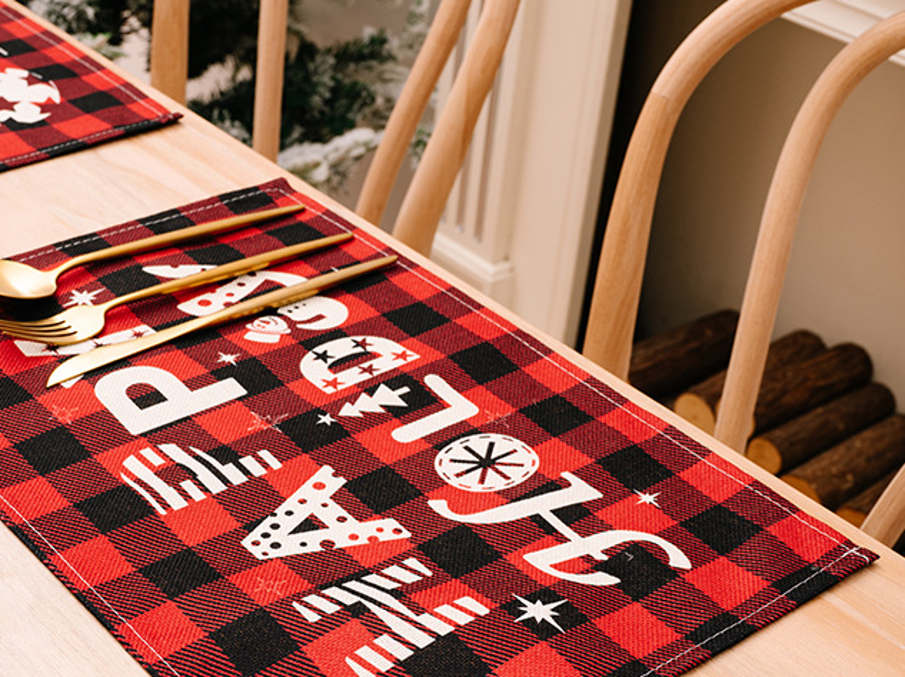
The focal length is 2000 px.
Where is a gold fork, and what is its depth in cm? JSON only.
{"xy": [96, 314], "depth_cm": 110.8}
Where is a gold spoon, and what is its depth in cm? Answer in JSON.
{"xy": [47, 277], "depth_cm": 112.6}
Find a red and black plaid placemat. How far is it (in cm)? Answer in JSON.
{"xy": [363, 524], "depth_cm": 98.5}
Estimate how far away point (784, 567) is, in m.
0.98
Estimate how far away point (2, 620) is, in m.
0.93
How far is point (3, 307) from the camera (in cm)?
111.4
